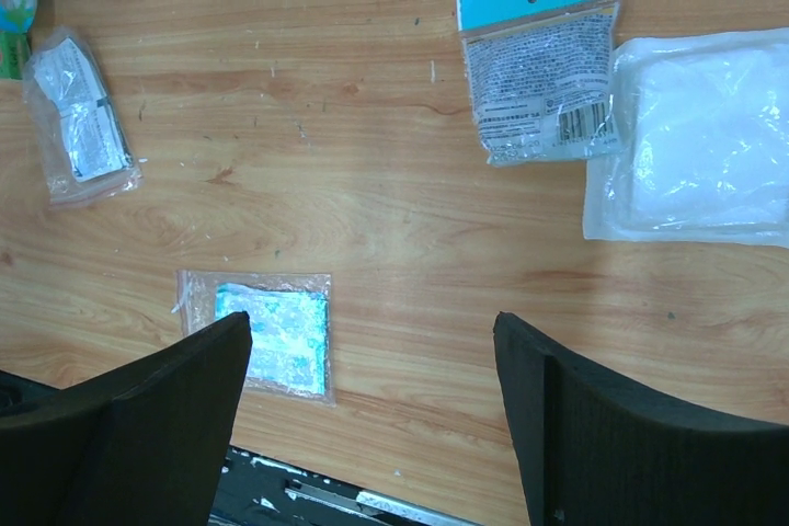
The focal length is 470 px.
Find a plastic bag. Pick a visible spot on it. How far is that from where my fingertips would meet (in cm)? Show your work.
Where the fingertips would meet: pixel (371, 322), depth ≈ 14.9 cm
Plastic bag: pixel (734, 170), depth ≈ 20.1 cm
Ahead = object depth - fingertip depth = 20.1 - 14.9 = 5.2 cm
Right of the fingertips ≈ 15.4 cm
Down from the fingertips ≈ -5.8 cm
Total distance = √(ahead² + right² + down²) = √(5.2² + 15.4² + (-5.8)²) = 17.3 cm
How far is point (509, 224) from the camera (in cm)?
25.8
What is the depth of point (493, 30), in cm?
24.2
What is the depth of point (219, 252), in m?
0.34
